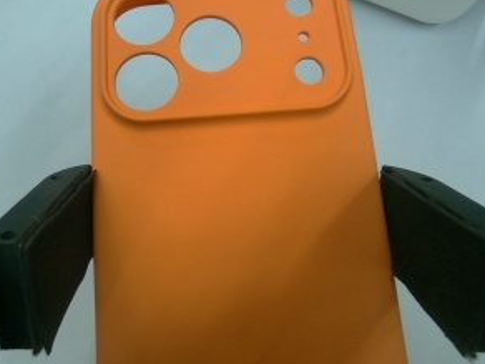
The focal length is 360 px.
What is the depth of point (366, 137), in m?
0.086
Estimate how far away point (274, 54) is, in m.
0.089
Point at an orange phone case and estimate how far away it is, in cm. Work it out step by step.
Pixel: (243, 265)
Opposite edges: (97, 168), (376, 164)
Span in the image = √((376 − 97)² + (168 − 164)²) = 279 px
True span ≈ 6.7 cm
Depth = focal length × true span / span in the image = 360 × 6.7 / 279 = 8.6 cm
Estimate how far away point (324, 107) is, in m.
0.086
